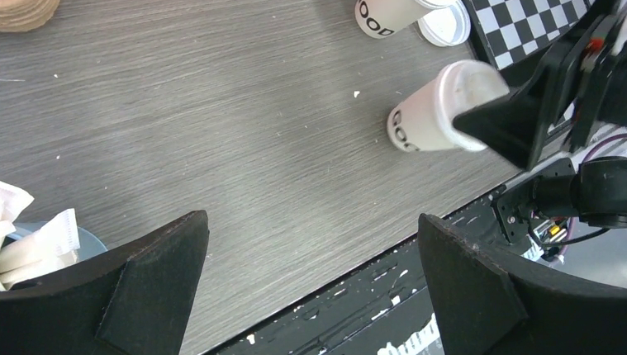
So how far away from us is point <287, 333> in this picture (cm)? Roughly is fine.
~38 cm
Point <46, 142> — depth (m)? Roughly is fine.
~0.31 m
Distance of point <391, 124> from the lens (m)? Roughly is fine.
~0.43 m
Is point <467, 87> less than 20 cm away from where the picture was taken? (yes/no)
No
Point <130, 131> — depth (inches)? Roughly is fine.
~13 in
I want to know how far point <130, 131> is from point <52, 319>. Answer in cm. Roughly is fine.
~31 cm
